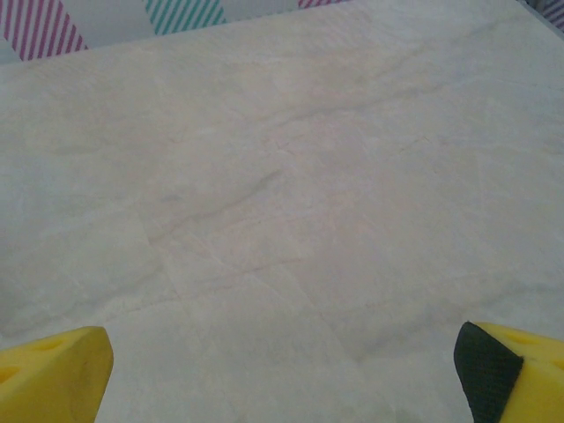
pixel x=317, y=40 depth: 13 inches
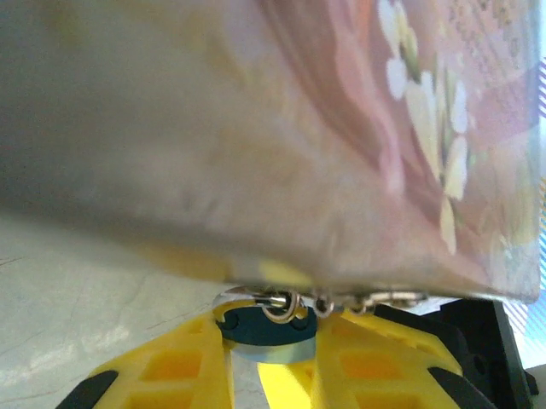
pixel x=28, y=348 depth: 4 inches
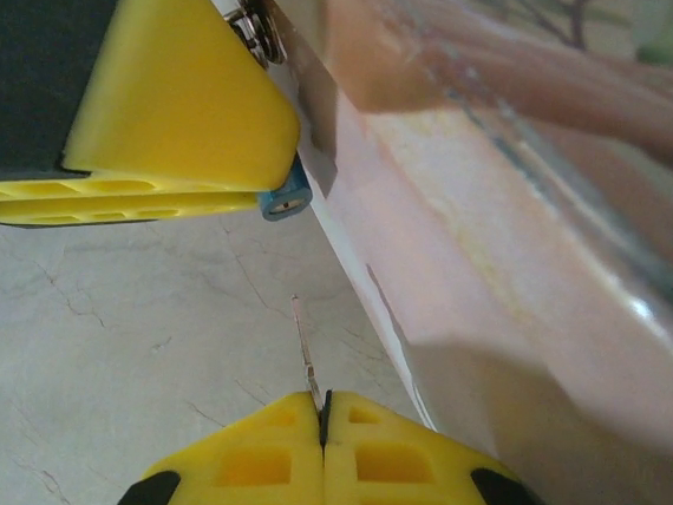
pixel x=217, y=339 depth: 8 inches
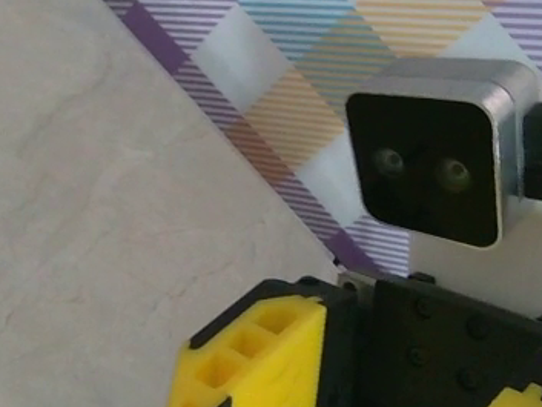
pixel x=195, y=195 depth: 22 inches
